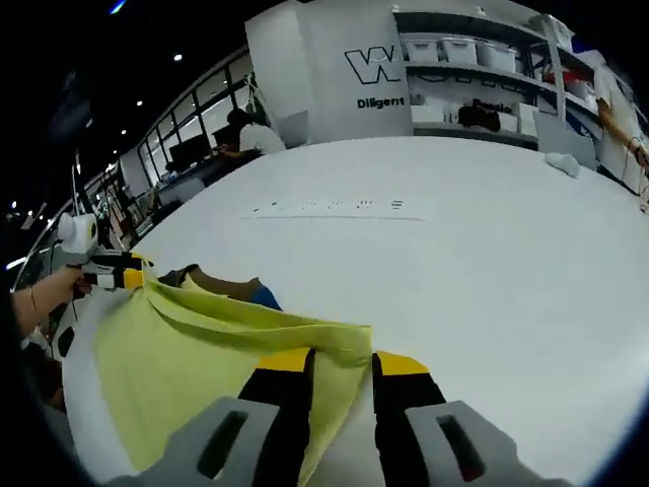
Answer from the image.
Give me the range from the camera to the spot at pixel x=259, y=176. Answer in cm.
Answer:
57.3 cm.
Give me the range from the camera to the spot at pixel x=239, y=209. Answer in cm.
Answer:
37.8 cm.
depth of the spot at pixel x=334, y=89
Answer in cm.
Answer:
185.8 cm.
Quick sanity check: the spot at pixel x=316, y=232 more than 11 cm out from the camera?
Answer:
Yep.
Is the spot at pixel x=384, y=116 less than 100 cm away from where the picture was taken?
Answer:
Nope.
